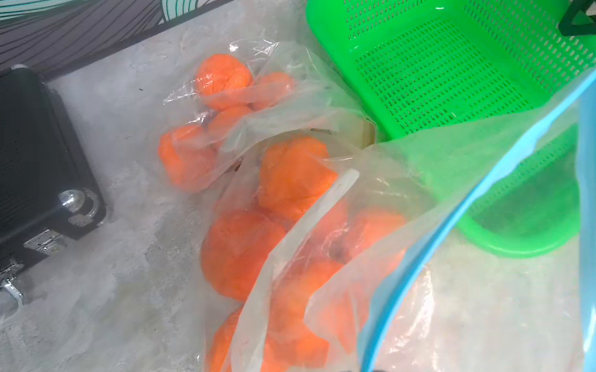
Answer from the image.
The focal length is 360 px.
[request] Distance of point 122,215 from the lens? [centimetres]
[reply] 45.5
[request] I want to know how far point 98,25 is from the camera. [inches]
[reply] 22.4
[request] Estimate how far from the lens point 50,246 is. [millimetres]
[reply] 418
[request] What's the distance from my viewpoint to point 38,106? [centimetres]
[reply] 45.5
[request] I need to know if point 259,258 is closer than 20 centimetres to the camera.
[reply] No.
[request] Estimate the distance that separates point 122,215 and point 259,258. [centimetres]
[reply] 21.7
